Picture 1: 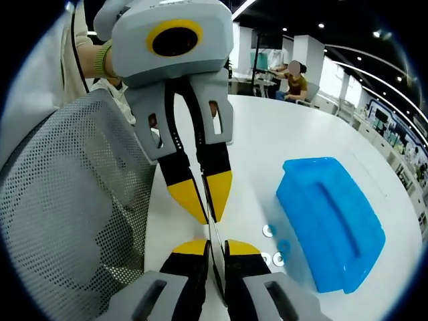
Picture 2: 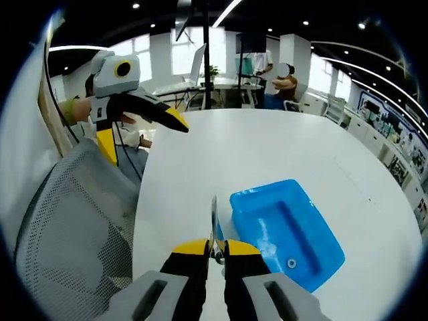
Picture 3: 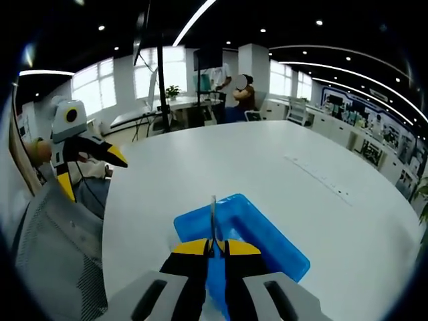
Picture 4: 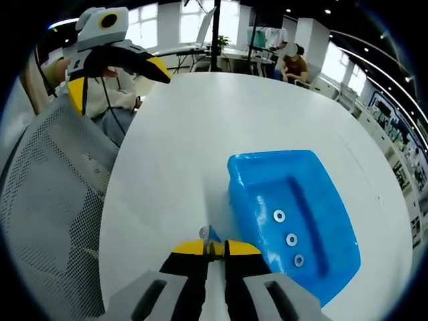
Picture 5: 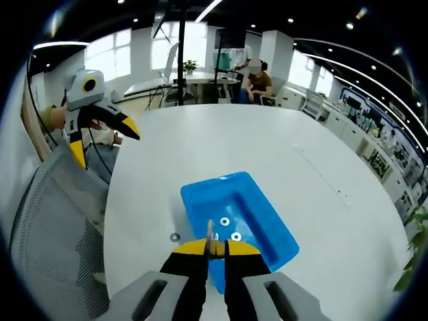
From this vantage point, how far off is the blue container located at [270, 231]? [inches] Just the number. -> 7.7
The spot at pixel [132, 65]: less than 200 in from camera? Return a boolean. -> True
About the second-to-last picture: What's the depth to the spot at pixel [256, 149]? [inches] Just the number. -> 8.7
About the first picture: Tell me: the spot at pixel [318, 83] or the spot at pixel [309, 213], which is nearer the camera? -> spot at pixel [309, 213]
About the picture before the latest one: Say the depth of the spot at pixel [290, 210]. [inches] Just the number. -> 6.2
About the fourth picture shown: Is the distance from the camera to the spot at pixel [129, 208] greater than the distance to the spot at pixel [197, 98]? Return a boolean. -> False
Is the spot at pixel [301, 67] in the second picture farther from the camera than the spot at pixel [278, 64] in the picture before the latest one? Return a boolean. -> True
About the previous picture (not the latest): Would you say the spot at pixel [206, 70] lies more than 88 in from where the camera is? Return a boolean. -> False
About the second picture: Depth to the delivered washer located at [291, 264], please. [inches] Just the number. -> 6.0
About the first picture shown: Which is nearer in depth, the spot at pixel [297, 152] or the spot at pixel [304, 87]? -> spot at pixel [297, 152]
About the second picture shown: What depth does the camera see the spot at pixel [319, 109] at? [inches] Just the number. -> 83.6
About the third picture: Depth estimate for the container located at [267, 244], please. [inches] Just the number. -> 7.3
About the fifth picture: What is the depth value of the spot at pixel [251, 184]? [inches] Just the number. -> 9.1
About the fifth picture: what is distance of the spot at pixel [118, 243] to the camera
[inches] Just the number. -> 6.8
